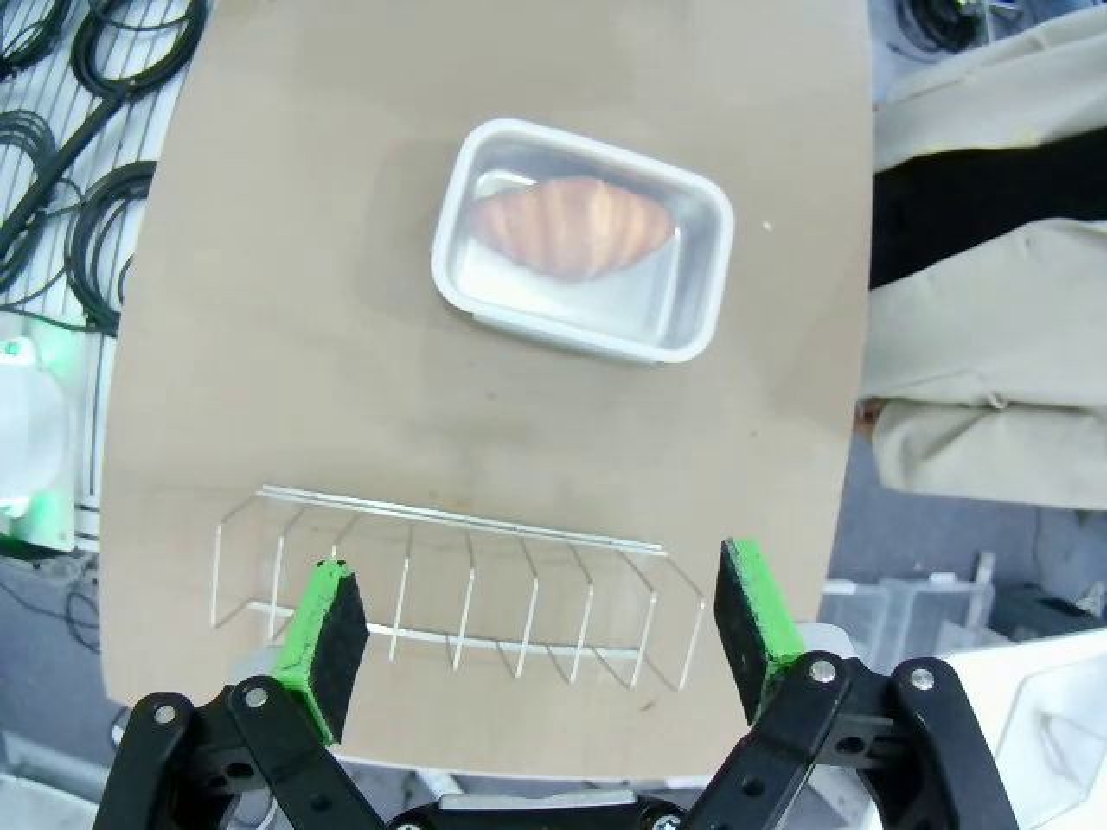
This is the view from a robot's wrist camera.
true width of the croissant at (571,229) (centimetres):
7
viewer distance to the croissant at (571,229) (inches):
16
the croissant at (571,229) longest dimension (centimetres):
14
